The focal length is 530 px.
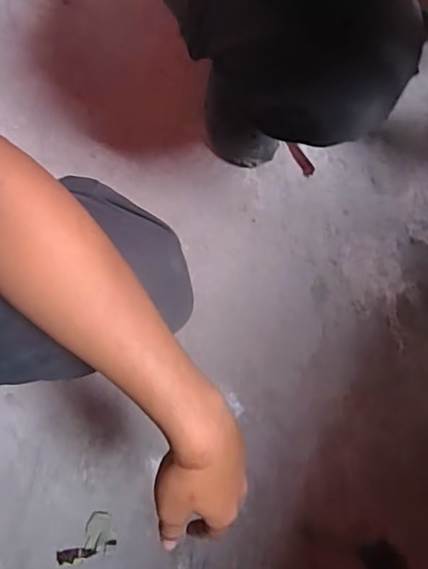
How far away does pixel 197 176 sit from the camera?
0.792 metres

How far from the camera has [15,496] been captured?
27.15 inches

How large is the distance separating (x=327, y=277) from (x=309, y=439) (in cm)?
22.4

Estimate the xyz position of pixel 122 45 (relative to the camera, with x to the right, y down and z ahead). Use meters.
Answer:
(-0.144, -0.374, 0.801)

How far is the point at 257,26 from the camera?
0.446 m

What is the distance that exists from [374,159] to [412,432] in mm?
386

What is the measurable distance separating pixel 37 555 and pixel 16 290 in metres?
0.485

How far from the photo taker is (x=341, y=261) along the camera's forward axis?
2.591ft

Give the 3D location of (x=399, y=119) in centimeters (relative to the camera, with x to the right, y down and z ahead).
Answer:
(27.2, -24.9, 82.8)

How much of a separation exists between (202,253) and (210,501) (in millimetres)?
402

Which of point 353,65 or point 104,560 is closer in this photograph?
point 353,65

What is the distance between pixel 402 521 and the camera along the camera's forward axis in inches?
29.54

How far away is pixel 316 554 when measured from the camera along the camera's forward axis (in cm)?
73.6

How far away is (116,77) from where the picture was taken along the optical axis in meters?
0.795

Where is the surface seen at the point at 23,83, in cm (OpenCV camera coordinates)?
(-29.2, -31.0, 77.0)

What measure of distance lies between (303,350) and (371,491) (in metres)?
0.201

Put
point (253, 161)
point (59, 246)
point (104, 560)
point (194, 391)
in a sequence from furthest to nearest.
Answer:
point (253, 161), point (104, 560), point (194, 391), point (59, 246)

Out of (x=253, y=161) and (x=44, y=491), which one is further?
(x=253, y=161)

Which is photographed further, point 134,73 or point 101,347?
point 134,73

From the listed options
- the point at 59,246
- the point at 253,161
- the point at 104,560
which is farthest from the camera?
the point at 253,161

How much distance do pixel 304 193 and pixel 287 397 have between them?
0.295 m

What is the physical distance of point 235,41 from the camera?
461 mm

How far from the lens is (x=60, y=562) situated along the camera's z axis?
682mm
